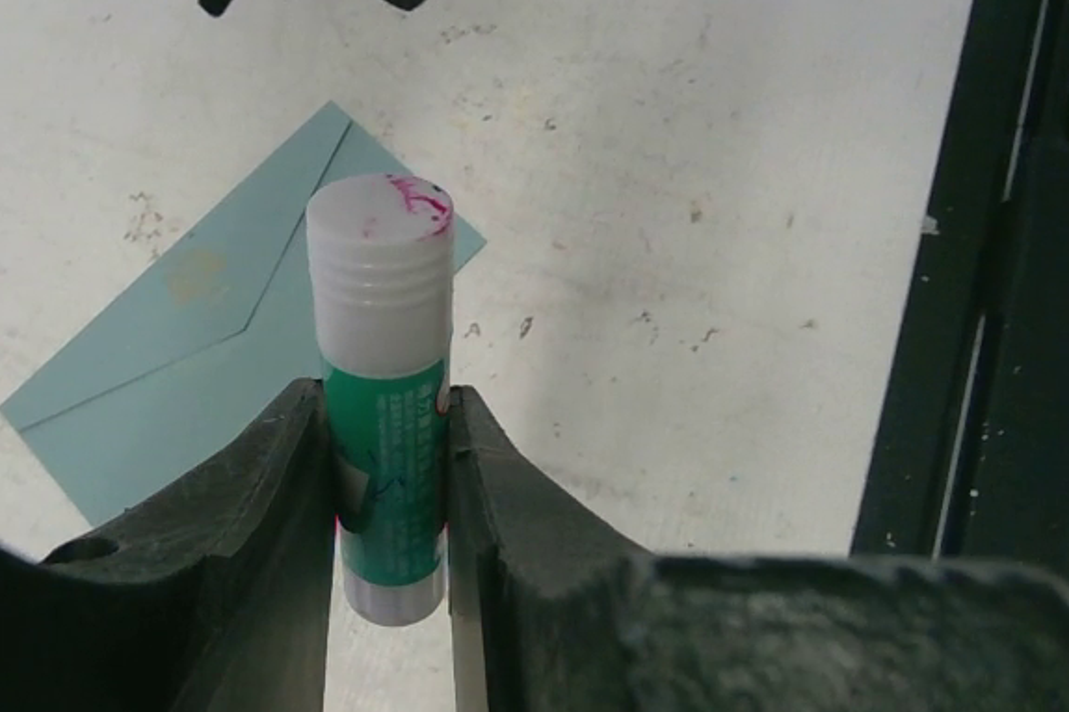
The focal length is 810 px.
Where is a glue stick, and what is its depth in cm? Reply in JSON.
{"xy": [378, 216], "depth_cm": 10.3}
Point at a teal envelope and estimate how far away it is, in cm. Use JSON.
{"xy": [171, 370], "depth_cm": 37.9}
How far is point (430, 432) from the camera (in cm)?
12.1
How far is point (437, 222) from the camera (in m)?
0.10
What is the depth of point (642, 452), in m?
0.35
